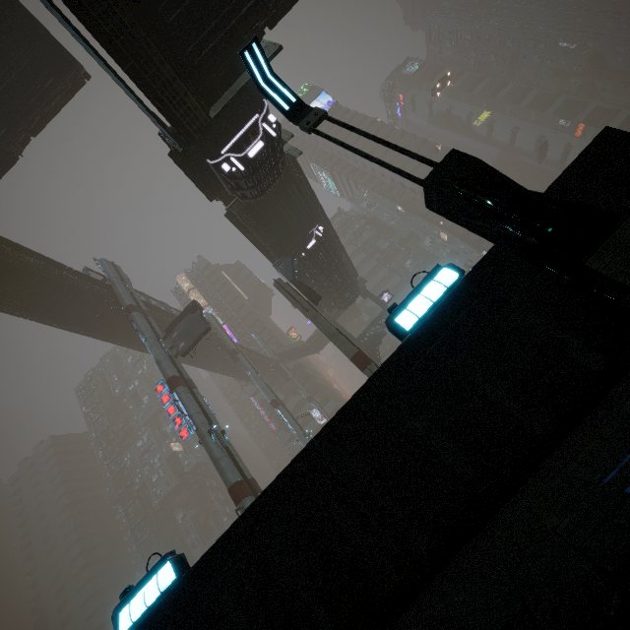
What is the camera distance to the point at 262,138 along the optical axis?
1420 cm

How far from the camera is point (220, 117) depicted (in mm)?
13000

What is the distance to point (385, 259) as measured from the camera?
6588 centimetres

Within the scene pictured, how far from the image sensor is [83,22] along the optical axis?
8359mm

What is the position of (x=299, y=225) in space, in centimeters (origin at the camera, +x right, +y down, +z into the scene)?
(-113, -662, 2341)

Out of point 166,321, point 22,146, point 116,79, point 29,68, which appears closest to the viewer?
point 116,79

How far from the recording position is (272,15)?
12227 millimetres

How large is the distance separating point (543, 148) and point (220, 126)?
63.6m

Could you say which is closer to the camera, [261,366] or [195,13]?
[195,13]

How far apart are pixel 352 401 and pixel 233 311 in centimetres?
6964

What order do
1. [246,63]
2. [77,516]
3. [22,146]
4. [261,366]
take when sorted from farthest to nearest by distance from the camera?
1. [77,516]
2. [261,366]
3. [22,146]
4. [246,63]

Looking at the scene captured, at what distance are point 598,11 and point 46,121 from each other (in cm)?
10795

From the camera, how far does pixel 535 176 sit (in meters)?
78.5

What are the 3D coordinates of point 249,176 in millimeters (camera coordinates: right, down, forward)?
(-3036, -6414, 14609)

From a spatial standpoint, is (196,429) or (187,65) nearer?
(187,65)

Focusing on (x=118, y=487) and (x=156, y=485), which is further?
(x=118, y=487)

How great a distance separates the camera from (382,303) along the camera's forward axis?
121ft

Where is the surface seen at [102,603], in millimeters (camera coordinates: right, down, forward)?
(-44236, 60248, 65688)

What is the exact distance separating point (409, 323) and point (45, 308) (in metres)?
33.2

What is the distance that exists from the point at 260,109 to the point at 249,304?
217ft

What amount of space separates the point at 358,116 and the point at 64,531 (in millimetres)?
120597

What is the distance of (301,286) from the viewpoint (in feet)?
73.0

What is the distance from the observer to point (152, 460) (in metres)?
68.1
